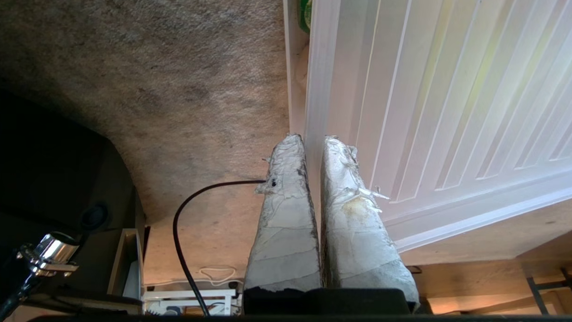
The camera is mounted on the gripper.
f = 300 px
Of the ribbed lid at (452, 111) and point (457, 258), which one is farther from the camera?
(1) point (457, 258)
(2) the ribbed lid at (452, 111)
1
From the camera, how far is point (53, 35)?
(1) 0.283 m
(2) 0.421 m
1
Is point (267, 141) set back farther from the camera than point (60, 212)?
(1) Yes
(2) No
1
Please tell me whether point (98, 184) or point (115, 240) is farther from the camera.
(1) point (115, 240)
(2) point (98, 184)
1
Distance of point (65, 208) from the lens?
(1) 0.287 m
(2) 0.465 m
1
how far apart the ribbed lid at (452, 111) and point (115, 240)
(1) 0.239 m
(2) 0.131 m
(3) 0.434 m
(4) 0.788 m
3
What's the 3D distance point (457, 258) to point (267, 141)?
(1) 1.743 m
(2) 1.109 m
2
